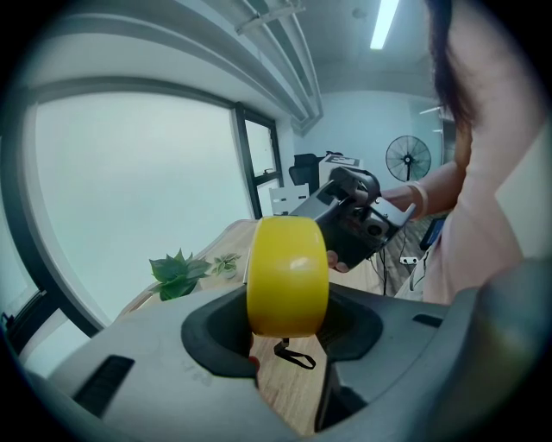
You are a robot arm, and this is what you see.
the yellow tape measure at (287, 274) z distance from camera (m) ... 0.067
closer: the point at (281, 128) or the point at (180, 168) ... point at (180, 168)
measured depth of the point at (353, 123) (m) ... 2.006
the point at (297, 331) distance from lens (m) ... 0.067
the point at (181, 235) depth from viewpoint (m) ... 0.787
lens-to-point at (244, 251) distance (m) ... 0.518
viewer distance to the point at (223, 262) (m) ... 0.366
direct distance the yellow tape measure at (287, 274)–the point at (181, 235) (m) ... 0.998
